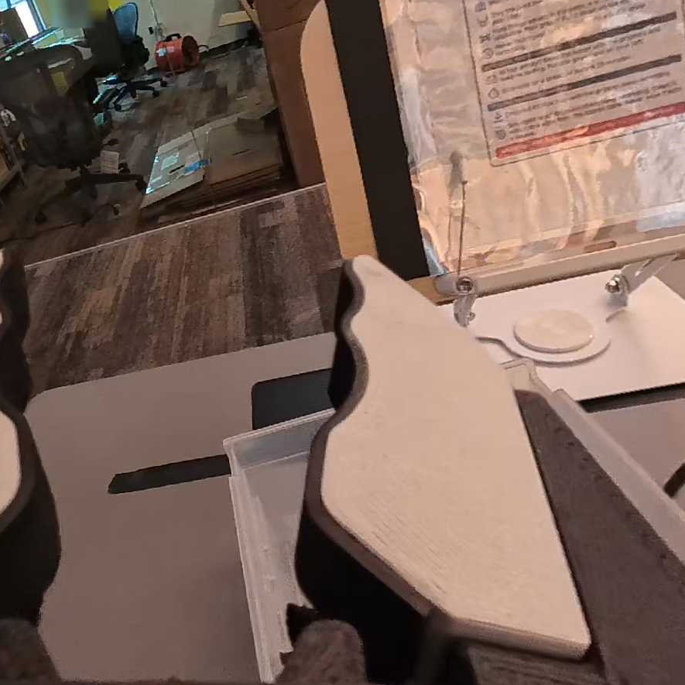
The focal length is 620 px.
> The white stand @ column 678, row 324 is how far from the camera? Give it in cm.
62.2 cm
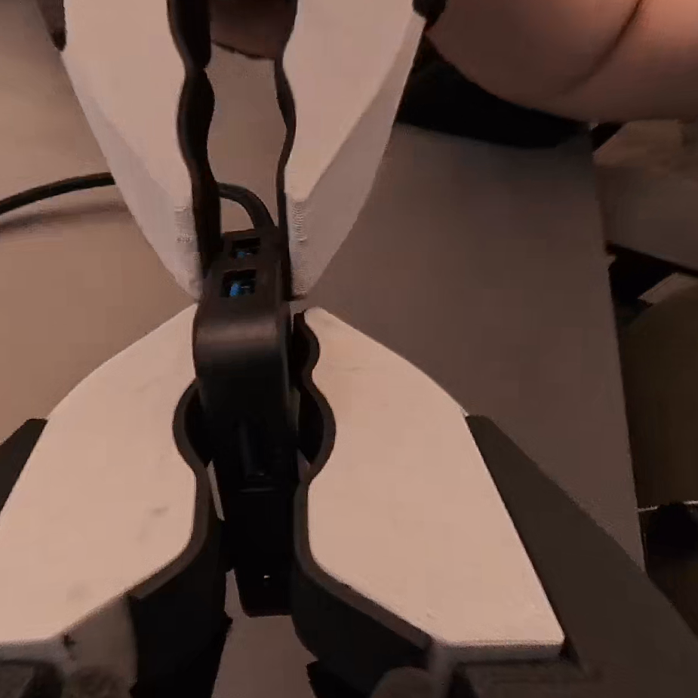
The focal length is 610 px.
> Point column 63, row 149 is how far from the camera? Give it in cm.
32.8 cm
